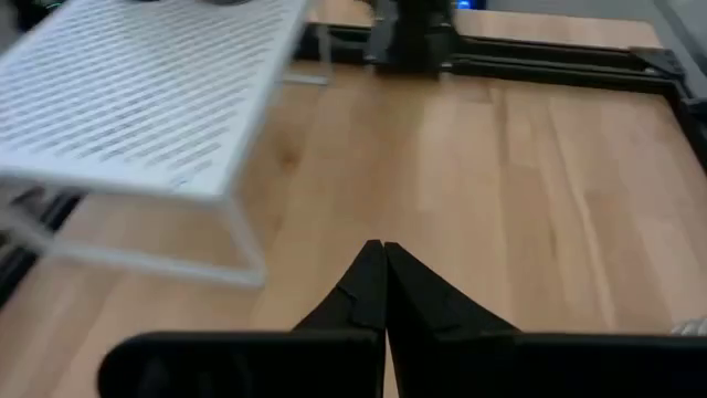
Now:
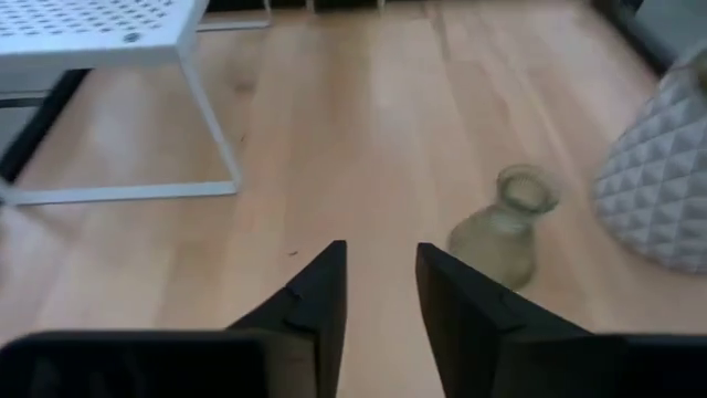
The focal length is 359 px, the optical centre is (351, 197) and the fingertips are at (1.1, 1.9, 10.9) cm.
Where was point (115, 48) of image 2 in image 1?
[157, 192]
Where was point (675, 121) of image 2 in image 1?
out of view
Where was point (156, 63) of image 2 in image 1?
[194, 208]
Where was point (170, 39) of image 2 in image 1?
[212, 189]
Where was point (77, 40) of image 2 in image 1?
[121, 174]
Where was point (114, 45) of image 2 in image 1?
[156, 188]
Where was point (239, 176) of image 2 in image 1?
[265, 270]
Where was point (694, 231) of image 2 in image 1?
out of view
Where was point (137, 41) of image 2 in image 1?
[180, 186]
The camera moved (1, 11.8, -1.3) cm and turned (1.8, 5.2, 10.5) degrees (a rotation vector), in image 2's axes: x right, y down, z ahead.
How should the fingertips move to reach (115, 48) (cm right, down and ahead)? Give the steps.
Match in image 1: (157, 192)
Lens distortion: small
With the camera's turn undone = (157, 192) rotated by (-1.8, -5.2, -10.5) degrees = (116, 244)
Shift in y = 244 − 48 = 196 px
Pixels from centre = 244 − 197 = 47 px
Depth = (focal length × move down − pixels from centre × move ahead) ÷ shift = (359 × 11.8 − 47 × (-1.3)) ÷ 196 = (4236.2 − (-61.1)) ÷ 196 = 4297.3 ÷ 196 = 21.9 cm
Right of the camera ≈ -14.6 cm
Down from the camera ≈ -9.2 cm
From the fingertips = (right, down, depth) − fingertips = (-14.6, -9.2, 21.9) − (1.1, 1.9, 10.9) = (-15.7, -11.1, 11.0) cm
Between the fingers? no
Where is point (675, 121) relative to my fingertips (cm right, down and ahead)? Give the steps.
Match in image 1: out of view, so can't triangulate
Depth by eye ≈ 22.9 cm
Right of the camera ≈ 20.9 cm
Down from the camera ≈ -4.9 cm
From the fingertips = (right, down, depth) − fingertips = (20.9, -4.9, 22.9) − (1.1, 1.9, 10.9) = (19.8, -6.8, 12.0) cm
Between the fingers? no
